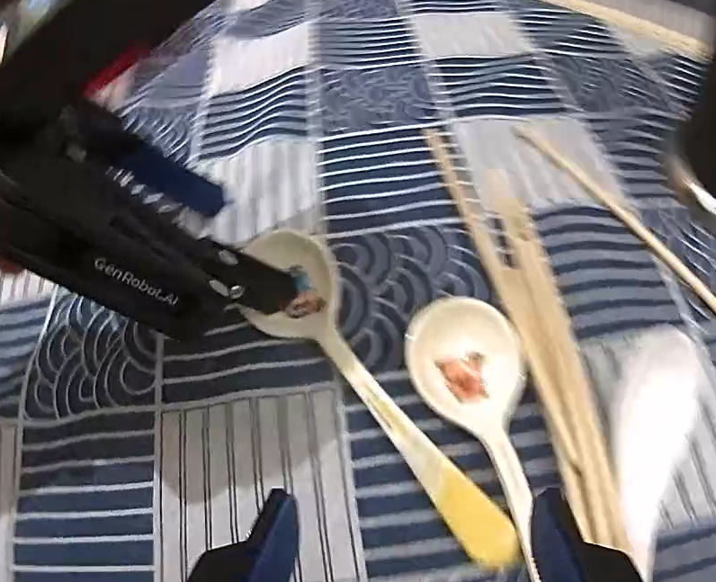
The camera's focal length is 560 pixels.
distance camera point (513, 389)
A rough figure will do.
It's 7 in away.
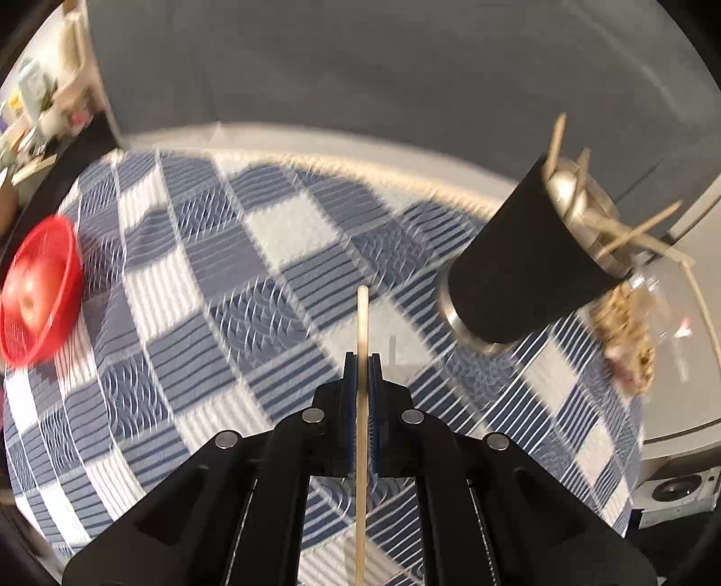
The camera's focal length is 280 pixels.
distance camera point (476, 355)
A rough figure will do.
It's 10 in away.
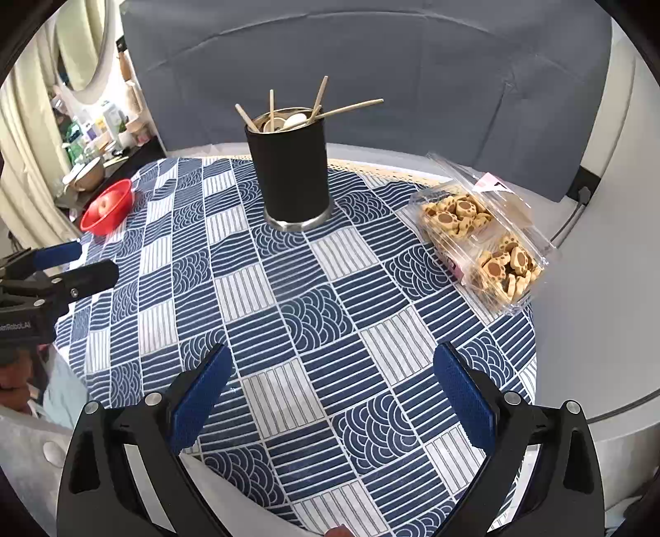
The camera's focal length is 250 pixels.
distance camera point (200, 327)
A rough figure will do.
It's 12 in away.
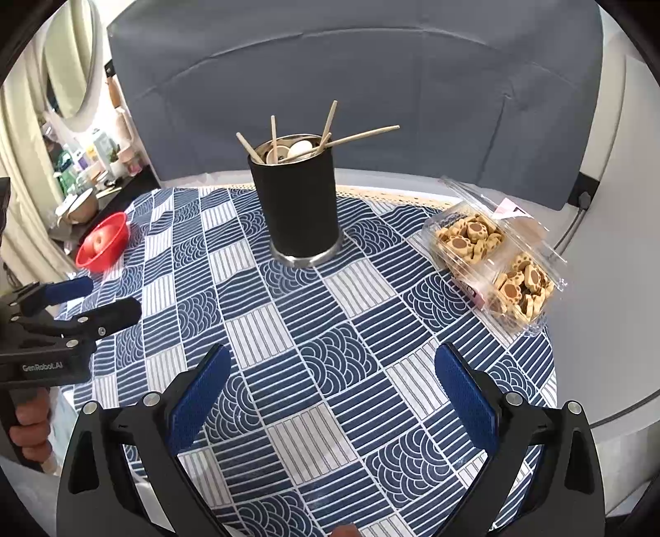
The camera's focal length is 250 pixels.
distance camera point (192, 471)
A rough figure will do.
It's 8 in away.
